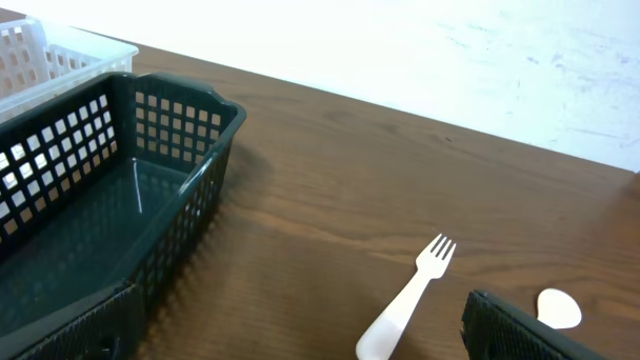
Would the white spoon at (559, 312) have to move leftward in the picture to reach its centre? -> yes
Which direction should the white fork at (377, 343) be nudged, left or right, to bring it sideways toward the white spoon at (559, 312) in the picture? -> right
